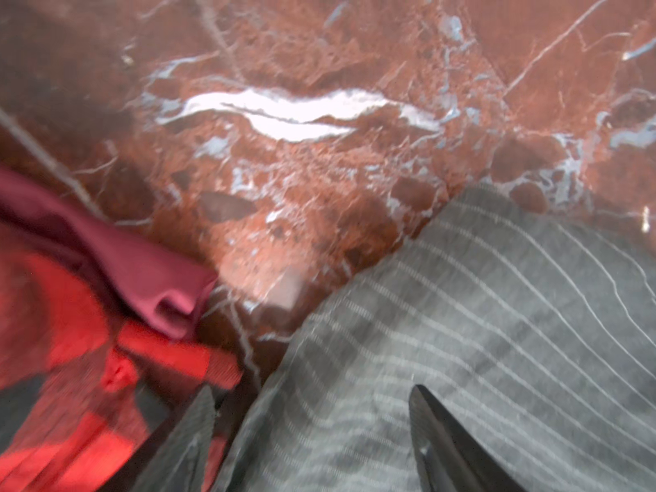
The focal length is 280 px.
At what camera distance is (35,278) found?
0.250ft

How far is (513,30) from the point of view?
0.379ft

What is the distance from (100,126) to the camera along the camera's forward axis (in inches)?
4.59

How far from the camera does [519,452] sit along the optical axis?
0.543 ft

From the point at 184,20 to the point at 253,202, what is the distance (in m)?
0.073

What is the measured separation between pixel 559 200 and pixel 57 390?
214 mm

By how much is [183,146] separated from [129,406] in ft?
0.345

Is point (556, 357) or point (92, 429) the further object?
point (556, 357)

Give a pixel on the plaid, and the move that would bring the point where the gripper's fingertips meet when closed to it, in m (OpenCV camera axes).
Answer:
(47, 340), offset (-0.077, -0.024, -0.017)

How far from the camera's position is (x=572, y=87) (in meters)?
0.123

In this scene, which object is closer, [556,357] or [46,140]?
[46,140]

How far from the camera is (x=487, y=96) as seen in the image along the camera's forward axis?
0.402 feet

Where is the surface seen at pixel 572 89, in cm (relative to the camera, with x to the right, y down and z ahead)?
(10.3, -6.2, 12.4)

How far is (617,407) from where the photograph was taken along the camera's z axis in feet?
0.530

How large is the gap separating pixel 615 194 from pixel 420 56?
112 mm

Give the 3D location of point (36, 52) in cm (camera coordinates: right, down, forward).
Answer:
(-12.1, -7.5, 10.7)

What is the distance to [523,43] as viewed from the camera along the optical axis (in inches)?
4.61
